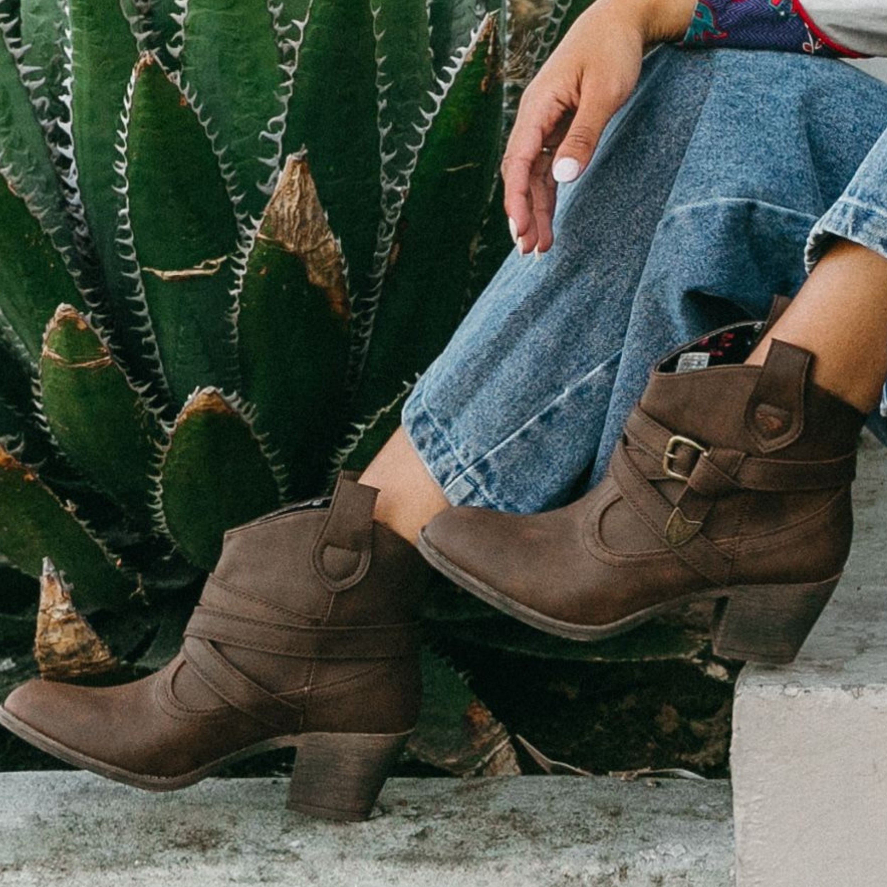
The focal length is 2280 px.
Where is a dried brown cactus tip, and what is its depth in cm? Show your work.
Location: (66, 633)
Opposite edges: (43, 559), (82, 676)
Size in the image = √((82 − 43)² + (676 − 559)²) = 123 px
True size ≈ 8.7 cm
Depth = focal length × true size ÷ size in the image = 2280 × 8.7 ÷ 123 = 161.3 cm
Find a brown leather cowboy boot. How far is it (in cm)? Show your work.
Location: (685, 511)
Opposite edges: (479, 596), (859, 433)
Size in the image = √((859 − 479)² + (596 − 433)²) = 413 px
True size ≈ 25.2 cm
Depth = focal length × true size ÷ size in the image = 2280 × 25.2 ÷ 413 = 139.1 cm
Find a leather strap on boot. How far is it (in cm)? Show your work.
Location: (285, 646)
Opposite edges: (189, 664), (419, 644)
Size in the image = √((419 − 189)² + (664 − 644)²) = 231 px
True size ≈ 15.1 cm
Depth = focal length × true size ÷ size in the image = 2280 × 15.1 ÷ 231 = 149.0 cm
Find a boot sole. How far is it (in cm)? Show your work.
Location: (733, 617)
Opposite edges: (428, 561), (811, 624)
Size in the image = √((811 − 428)² + (624 − 561)²) = 388 px
True size ≈ 23.9 cm
Depth = focal length × true size ÷ size in the image = 2280 × 23.9 ÷ 388 = 140.4 cm
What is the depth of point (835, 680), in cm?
137.8
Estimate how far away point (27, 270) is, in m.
1.646
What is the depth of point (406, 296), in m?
1.721
